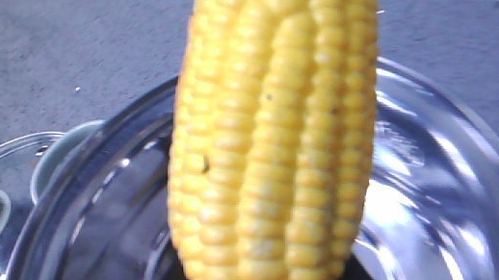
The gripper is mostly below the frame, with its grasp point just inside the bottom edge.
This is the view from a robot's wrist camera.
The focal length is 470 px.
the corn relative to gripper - 0 cm to the right, 4 cm up, 2 cm back.
